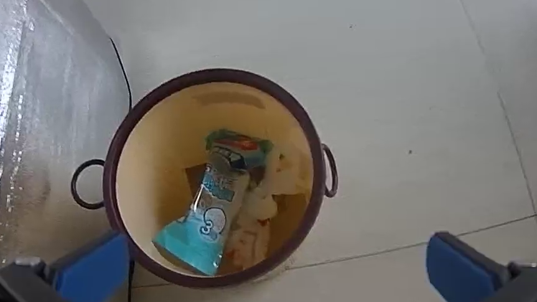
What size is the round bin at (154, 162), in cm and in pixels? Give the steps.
Real span ≈ 25.1 cm
Opposite edges: (138, 262), (290, 96)
Span in pixels = √((290 − 138)² + (262 − 96)²) = 225 px
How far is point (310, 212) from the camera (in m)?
0.471
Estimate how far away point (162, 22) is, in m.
0.920
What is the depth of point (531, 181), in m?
0.708
